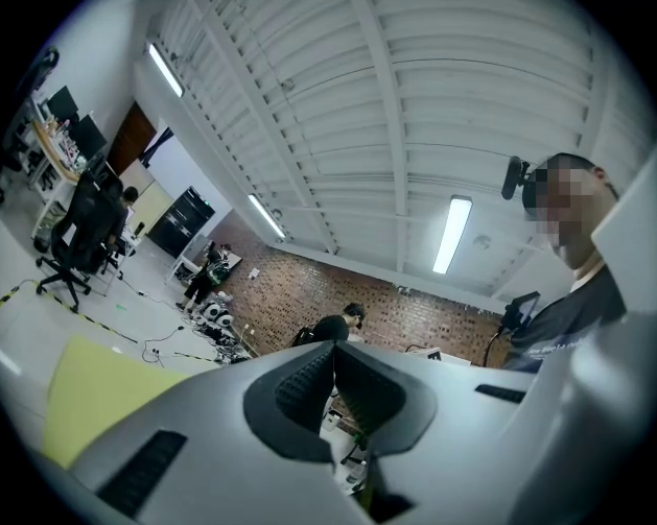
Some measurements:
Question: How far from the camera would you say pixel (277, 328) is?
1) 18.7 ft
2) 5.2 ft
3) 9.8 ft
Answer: 3

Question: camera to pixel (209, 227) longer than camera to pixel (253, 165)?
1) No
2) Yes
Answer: 2

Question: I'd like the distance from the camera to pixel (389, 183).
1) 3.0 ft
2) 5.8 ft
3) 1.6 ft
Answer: 2

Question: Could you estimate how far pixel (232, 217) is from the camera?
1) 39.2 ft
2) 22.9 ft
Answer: 2

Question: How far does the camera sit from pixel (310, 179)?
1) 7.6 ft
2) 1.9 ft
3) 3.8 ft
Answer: 1

